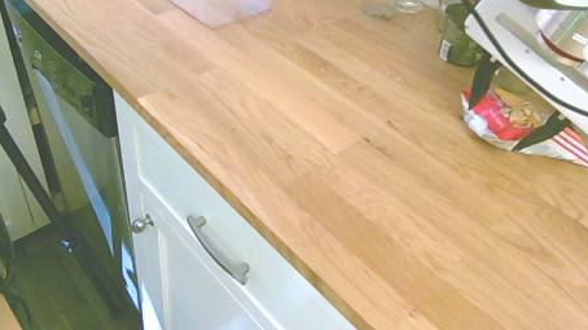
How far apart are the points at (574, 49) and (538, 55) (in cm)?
5.7
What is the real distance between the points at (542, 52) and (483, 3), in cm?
8.0
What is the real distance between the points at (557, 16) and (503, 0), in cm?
7.3
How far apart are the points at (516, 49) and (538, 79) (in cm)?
3.9
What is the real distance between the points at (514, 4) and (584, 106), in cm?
12.4
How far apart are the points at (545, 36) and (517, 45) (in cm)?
4.2
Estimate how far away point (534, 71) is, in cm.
53.5
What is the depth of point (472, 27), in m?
0.576
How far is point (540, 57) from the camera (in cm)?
52.2
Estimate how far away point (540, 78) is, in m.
0.532
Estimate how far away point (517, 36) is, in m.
0.534
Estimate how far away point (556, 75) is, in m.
0.517
